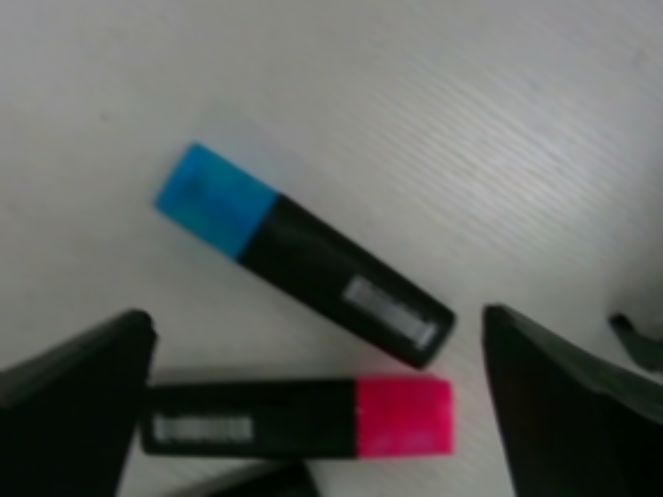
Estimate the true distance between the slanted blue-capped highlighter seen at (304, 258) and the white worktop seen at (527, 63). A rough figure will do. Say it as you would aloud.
ten centimetres

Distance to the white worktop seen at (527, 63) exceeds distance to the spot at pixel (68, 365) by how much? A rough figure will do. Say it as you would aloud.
ten centimetres

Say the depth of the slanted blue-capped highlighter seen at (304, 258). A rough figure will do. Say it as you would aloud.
nineteen centimetres

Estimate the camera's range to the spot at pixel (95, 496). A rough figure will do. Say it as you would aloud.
eleven centimetres

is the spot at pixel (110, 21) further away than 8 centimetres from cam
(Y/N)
Y

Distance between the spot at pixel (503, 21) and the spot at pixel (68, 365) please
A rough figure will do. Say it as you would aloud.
seventeen centimetres

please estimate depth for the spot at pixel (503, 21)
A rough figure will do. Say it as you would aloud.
twenty centimetres

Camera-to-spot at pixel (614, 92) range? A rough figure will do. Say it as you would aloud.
twenty centimetres

